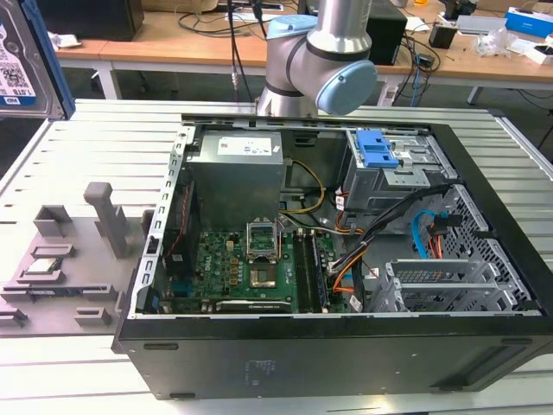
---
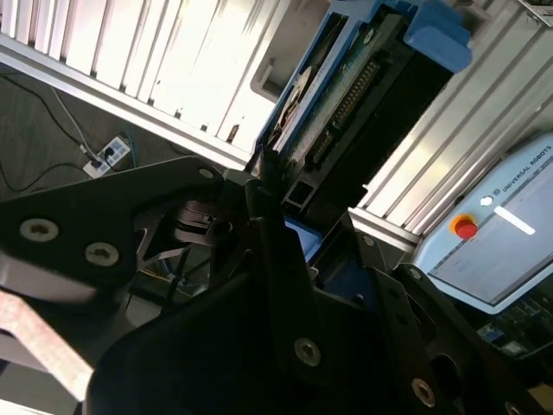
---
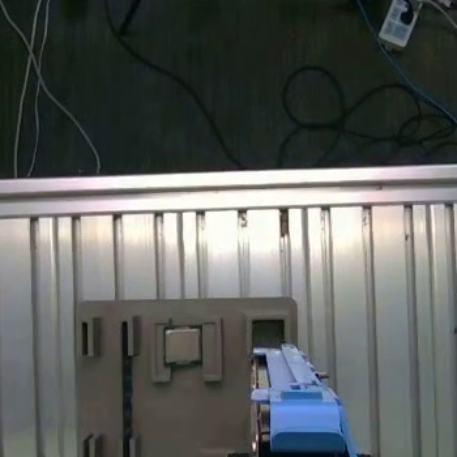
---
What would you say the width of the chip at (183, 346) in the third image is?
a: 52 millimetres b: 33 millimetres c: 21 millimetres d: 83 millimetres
b
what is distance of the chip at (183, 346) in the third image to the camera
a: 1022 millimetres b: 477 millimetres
b
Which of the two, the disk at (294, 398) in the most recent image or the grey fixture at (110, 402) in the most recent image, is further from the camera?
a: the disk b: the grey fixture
b
